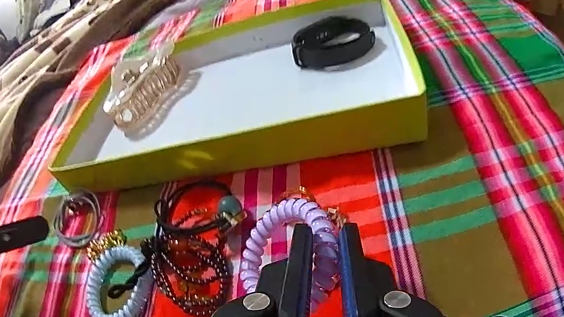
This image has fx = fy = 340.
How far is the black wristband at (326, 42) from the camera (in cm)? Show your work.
Actual span: about 6.2 cm
Opposite edges: (292, 49), (373, 33)
Apparent span = sqrt((373 - 292)^2 + (49 - 33)^2) = 83 px
Depth = focal length * actual span / apparent span = 340 * 6.2 / 83 = 25.4 cm
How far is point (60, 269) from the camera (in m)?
0.181
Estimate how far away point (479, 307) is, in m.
0.119
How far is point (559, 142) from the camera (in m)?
0.159
